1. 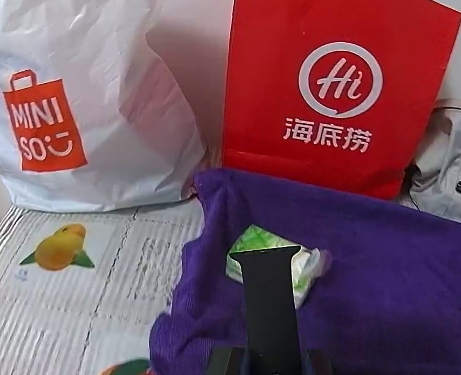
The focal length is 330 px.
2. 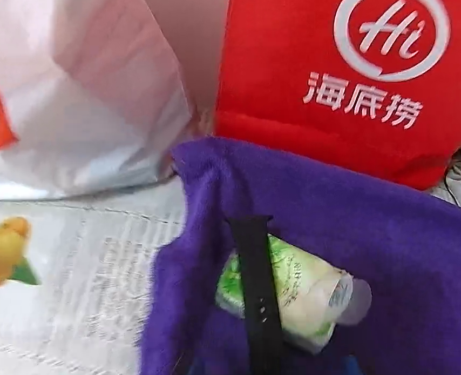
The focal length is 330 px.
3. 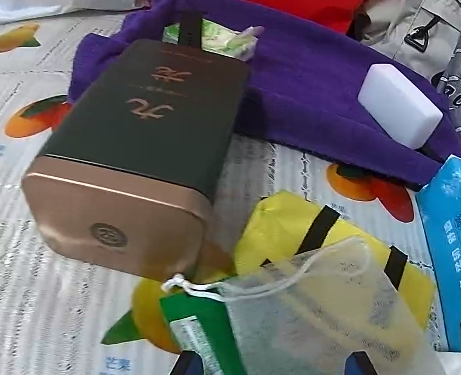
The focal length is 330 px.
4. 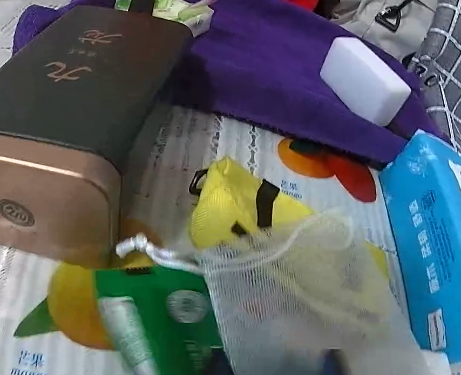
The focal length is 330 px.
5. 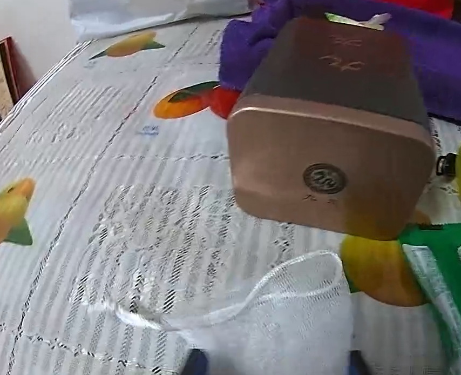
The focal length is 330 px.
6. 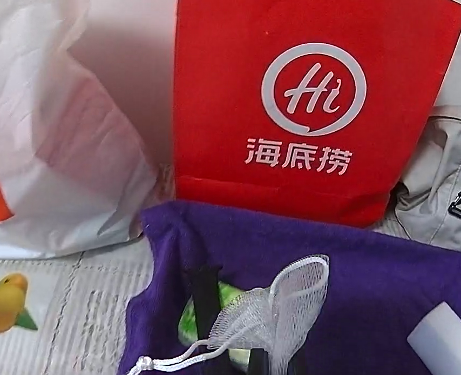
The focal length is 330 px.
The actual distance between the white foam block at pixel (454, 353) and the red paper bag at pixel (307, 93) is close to 9 inches.
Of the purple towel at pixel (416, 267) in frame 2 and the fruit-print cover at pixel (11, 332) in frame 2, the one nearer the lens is the fruit-print cover.
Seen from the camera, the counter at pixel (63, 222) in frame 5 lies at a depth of 7 inches.
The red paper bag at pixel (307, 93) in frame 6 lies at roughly 10 inches from the camera.
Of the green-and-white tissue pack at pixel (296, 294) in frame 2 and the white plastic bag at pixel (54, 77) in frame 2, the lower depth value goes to the white plastic bag.
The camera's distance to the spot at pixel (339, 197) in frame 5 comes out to 5 inches.
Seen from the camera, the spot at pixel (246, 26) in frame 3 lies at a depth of 14 inches.
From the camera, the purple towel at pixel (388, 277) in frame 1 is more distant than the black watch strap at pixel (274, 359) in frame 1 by 8 inches.
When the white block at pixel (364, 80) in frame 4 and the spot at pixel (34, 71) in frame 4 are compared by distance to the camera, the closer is the spot at pixel (34, 71) in frame 4.
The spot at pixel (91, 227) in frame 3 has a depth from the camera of 5 inches.
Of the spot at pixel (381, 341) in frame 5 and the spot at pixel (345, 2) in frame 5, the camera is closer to the spot at pixel (381, 341) in frame 5.
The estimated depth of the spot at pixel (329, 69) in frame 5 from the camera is 5 inches.
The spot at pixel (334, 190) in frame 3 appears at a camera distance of 9 inches.
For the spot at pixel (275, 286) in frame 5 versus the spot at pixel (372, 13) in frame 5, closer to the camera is the spot at pixel (275, 286) in frame 5.
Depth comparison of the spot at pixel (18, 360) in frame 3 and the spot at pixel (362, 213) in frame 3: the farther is the spot at pixel (362, 213) in frame 3.
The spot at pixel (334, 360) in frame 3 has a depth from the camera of 5 inches.
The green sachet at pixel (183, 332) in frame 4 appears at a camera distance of 4 inches.
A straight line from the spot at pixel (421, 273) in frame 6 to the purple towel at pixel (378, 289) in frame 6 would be 2 inches long.
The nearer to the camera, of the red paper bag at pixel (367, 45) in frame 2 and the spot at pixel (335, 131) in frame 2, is the red paper bag at pixel (367, 45) in frame 2.
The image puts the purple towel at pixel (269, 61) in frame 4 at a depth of 12 inches.
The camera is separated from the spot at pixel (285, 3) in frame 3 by 15 inches.
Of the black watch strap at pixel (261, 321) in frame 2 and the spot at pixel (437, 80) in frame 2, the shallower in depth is the black watch strap at pixel (261, 321) in frame 2.
